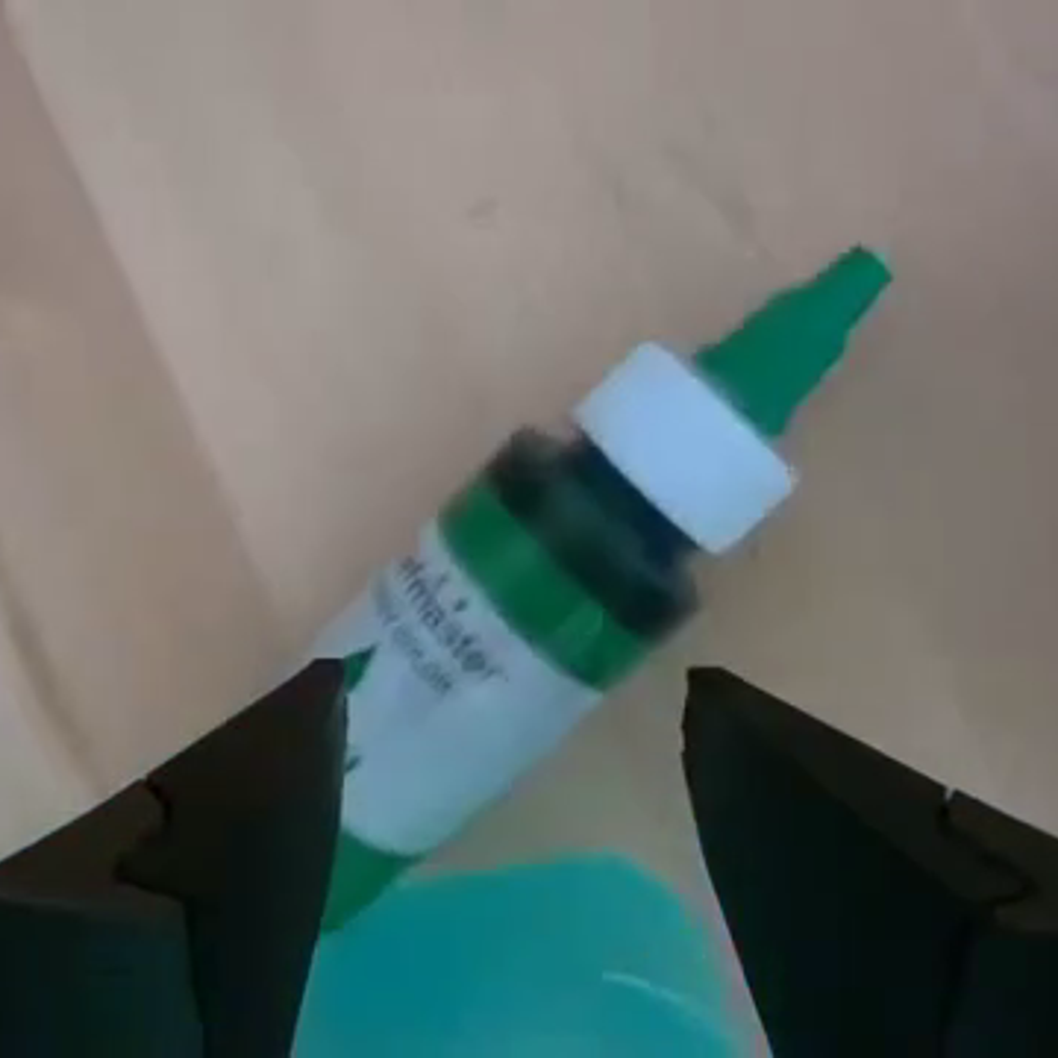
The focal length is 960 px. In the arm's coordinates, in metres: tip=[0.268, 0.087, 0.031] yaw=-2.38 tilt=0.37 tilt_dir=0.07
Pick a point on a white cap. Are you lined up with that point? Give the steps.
White cap: pixel (665, 427)
Spot straight below the gripper: (522, 689)
Gap right in the image ≈ 0.016 m
Gap up in the image ≈ 0.032 m
Image right, in the arm's axes = (cos(yaw), sin(yaw)) = (cos(-2.38), sin(-2.38)) = (-0.724, -0.690)
Image up, in the arm's axes = (-sin(yaw), cos(yaw)) = (0.690, -0.724)
Move = gap right × image right + gap up × image up = 0.016 × (-0.724, -0.690) + 0.032 × (0.690, -0.724) = (0.010, -0.034) m
New position = tip + move = (0.268, 0.087) + (0.010, -0.034) = (0.278, 0.053) m
Distance to move = √(0.010² + (-0.034)²) = 0.035 m
Lined up (within 0.02 m)? 0.035 ≥ 0.02, so no
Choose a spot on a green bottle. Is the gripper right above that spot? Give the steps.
Green bottle: pixel (536, 598)
Spot straight below the gripper: (522, 689)
Gap right in the image ≈ 0.001 m
Gap up in the image ≈ 0.011 m
Image right, in the arm's axes = (cos(yaw), sin(yaw)) = (cos(-2.38), sin(-2.38)) = (-0.724, -0.690)
Image up, in the arm's axes = (-sin(yaw), cos(yaw)) = (0.690, -0.724)
Move = gap right × image right + gap up × image up = 0.001 × (-0.724, -0.690) + 0.011 × (0.690, -0.724) = (0.007, -0.009) m
New position = tip + move = (0.268, 0.087) + (0.007, -0.009) = (0.275, 0.078) m
Distance to move = √(0.007² + (-0.009)²) = 0.011 m
Lined up (within 0.02 m)? 0.011 < 0.02, so yes
